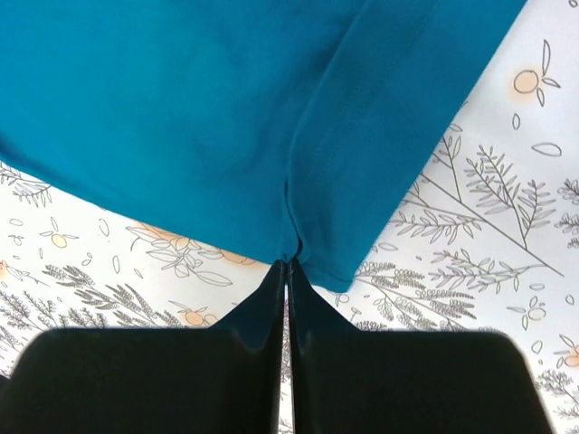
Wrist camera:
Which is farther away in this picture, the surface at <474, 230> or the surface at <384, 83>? It's the surface at <474, 230>.
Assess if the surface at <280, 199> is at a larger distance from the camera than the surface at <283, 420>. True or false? True
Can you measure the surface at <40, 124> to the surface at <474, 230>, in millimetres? 207 mm or so.
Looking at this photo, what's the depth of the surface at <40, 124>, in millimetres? Its depth is about 164 mm.
